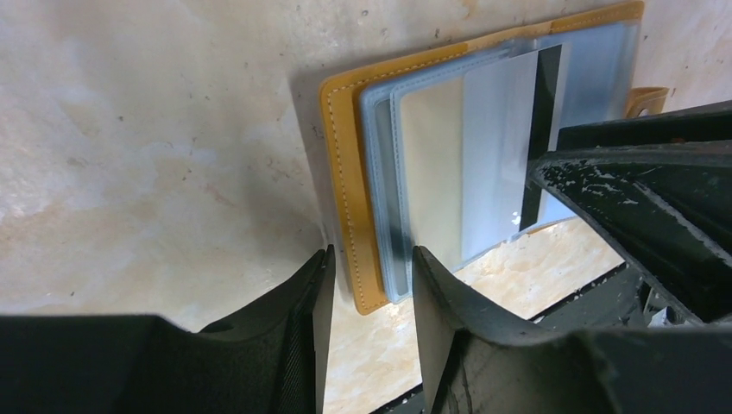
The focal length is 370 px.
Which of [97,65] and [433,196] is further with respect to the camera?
[433,196]

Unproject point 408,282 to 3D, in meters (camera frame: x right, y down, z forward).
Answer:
(0.016, 0.034, 0.167)

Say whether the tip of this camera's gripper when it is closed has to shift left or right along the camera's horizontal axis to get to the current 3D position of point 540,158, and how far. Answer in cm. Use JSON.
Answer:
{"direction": "right", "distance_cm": 7.0}

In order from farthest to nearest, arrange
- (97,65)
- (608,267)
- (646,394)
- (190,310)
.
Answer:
1. (608,267)
2. (190,310)
3. (97,65)
4. (646,394)

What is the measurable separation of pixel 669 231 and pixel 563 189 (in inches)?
1.49

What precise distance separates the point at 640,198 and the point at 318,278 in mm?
118

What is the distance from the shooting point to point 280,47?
110 millimetres

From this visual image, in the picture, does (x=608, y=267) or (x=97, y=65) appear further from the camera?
(x=608, y=267)

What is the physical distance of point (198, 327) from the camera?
5.58 inches

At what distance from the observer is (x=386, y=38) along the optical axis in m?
0.12

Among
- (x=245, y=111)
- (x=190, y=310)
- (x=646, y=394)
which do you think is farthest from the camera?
(x=190, y=310)

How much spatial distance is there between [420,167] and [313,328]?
0.08 m

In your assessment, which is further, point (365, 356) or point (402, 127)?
point (365, 356)

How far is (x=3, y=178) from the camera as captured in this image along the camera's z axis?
95 mm

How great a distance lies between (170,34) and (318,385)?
9.9 centimetres

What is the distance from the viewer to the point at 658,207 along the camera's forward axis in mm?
130

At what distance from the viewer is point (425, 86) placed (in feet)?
0.43

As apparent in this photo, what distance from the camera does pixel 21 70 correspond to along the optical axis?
87mm

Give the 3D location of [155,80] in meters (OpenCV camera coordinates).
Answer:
(-0.058, -0.034, 0.100)

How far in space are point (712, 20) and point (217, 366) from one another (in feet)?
0.91

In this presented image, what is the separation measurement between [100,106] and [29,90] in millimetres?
14

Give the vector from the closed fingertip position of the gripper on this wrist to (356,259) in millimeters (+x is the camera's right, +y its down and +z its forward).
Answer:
(-6, 2, 3)

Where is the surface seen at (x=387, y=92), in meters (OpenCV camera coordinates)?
(0.005, -0.038, 0.125)

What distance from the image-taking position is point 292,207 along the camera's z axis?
0.445 ft

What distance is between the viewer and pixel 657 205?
0.13 m

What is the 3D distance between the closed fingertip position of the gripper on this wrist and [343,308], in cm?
3.8

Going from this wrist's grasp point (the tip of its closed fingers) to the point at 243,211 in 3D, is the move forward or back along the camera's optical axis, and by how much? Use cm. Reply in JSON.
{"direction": "back", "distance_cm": 2.1}
